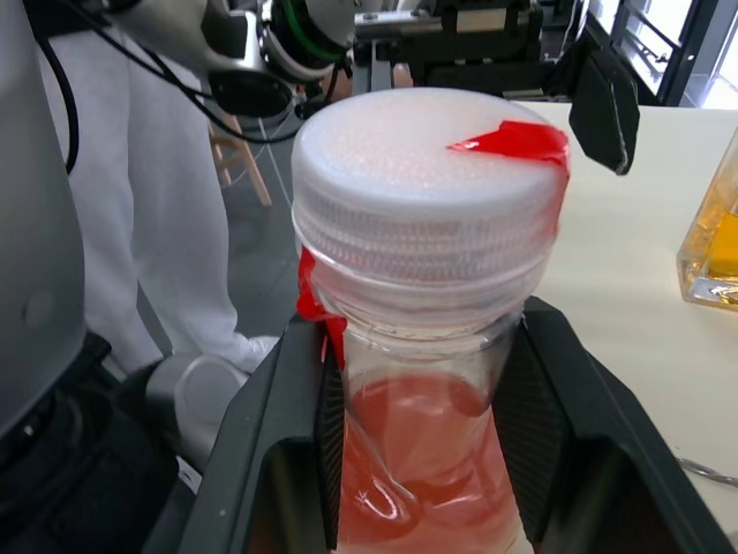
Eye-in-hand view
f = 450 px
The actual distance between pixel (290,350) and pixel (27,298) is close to 8 in.
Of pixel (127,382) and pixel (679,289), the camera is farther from pixel (127,382).
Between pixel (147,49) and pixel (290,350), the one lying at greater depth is pixel (147,49).
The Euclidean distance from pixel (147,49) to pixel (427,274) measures 16 in.
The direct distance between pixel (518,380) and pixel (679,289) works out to 12 in.
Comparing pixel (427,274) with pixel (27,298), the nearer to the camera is pixel (427,274).
